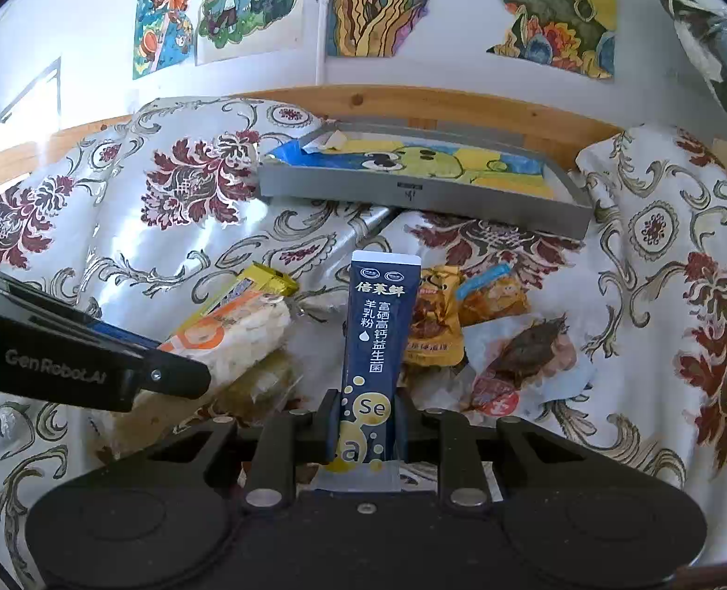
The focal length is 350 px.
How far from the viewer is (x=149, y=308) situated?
259mm

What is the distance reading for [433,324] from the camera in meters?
0.228

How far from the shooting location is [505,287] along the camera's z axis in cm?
24.9

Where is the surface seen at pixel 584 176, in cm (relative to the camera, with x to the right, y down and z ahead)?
(26.9, -14.9, 34.9)

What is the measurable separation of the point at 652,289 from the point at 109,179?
1.864 ft

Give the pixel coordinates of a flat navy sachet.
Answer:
(379,328)

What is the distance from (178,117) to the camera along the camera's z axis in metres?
0.408

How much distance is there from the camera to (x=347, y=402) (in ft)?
0.426

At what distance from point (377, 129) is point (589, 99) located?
390 millimetres

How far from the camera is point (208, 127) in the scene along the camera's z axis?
409mm

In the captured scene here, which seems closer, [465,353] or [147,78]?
[465,353]

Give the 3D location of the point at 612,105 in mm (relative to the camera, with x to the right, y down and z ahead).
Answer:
(443, -349, 436)

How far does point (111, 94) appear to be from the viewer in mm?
673

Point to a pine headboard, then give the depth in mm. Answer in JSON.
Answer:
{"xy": [456, 106], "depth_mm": 479}

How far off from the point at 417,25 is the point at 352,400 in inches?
24.89

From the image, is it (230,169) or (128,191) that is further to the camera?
(230,169)

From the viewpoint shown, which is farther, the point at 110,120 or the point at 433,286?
the point at 110,120

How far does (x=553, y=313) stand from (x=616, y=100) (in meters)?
0.517

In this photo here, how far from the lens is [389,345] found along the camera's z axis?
13.4cm
